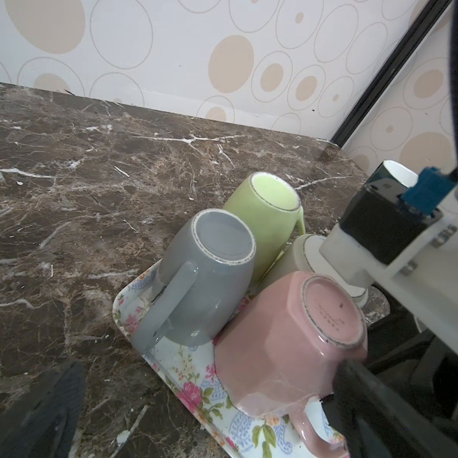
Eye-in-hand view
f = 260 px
> Which way should the gripper move sideways to back away from the cream mug at <300, 254>, left or right, from the camera's view?
left
> A horizontal line sweeps up the photo from the bottom edge. Which of the pink mug at <280, 337> or the cream mug at <300, 254> does it touch first?
the pink mug
> If the camera may only move in a straight line, which of the cream mug at <300, 254> or the pink mug at <280, 337> is the shorter trip to bump?
the pink mug
> If the left side of the image is trimmed away right up to the gripper, is the pink mug at <280, 337> removed?
no
> A vertical line sweeps across the photo from left to right. Which does it reach last, the grey mug at <209, 285> or the pink mug at <280, 337>?
the pink mug
> To bring the cream mug at <300, 254> to the middle of the view, should the image content be dragged right or left?
left
